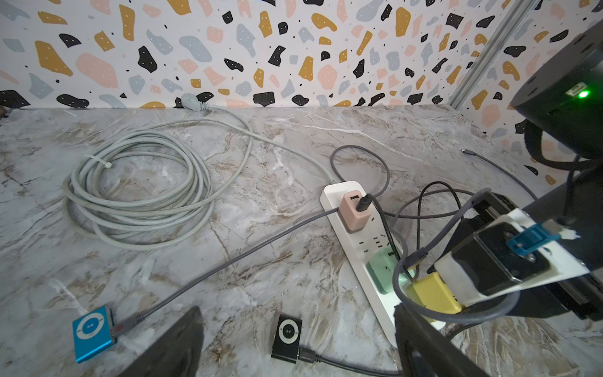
end effector to the power strip at [355, 251] axial: 17.0 centimeters
L/R of the power strip at [355, 251] w.r.t. gripper: right
